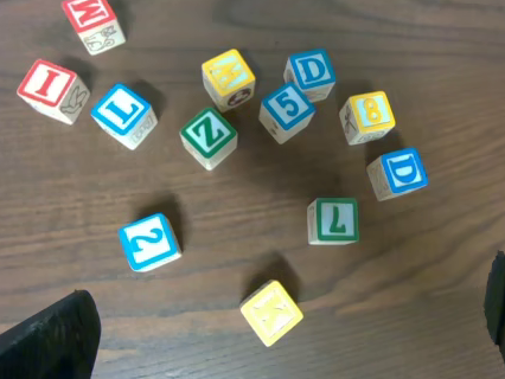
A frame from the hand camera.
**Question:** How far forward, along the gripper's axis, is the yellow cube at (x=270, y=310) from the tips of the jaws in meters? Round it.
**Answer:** 0.12 m

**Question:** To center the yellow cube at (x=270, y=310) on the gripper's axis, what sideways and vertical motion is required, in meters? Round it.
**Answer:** left: 0.01 m; down: 0.11 m

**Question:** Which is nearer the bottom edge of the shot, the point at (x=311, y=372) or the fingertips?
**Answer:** the point at (x=311, y=372)

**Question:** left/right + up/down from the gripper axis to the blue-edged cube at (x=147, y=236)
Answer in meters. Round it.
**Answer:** left: 0.09 m; down: 0.07 m

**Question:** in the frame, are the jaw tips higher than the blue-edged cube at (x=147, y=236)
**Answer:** no

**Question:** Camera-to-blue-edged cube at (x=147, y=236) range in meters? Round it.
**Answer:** 0.25 m

